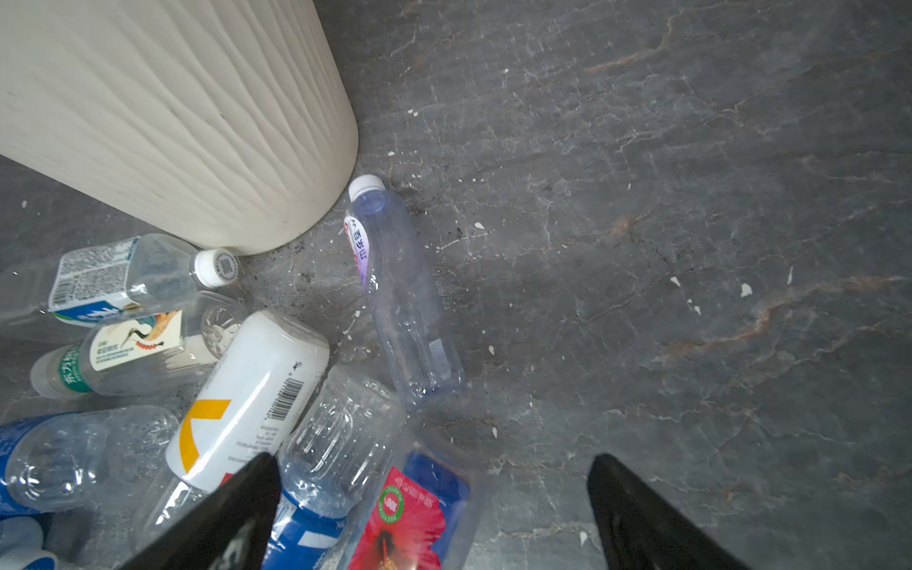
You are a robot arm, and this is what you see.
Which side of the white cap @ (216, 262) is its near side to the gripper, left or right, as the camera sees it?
right
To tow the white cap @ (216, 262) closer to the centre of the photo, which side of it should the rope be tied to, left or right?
right
